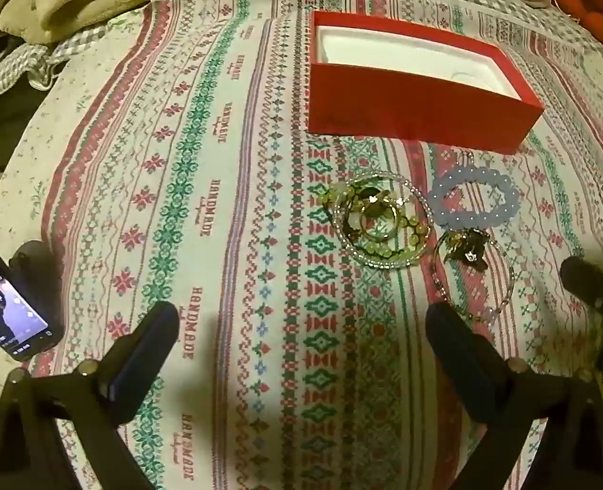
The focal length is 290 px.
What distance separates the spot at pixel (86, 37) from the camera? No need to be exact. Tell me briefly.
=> The spot at pixel (86, 37) appears at a camera distance of 0.31 m.
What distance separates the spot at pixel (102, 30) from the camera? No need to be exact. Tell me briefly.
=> The spot at pixel (102, 30) appears at a camera distance of 0.31 m.
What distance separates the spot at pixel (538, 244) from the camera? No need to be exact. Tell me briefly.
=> The spot at pixel (538, 244) appears at a camera distance of 0.17 m.
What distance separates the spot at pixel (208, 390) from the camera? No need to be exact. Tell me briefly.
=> The spot at pixel (208, 390) appears at a camera distance of 0.13 m.
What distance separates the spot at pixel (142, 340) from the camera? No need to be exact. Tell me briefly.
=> The spot at pixel (142, 340) appears at a camera distance of 0.08 m.
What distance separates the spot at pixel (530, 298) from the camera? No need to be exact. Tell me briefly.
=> The spot at pixel (530, 298) appears at a camera distance of 0.14 m.
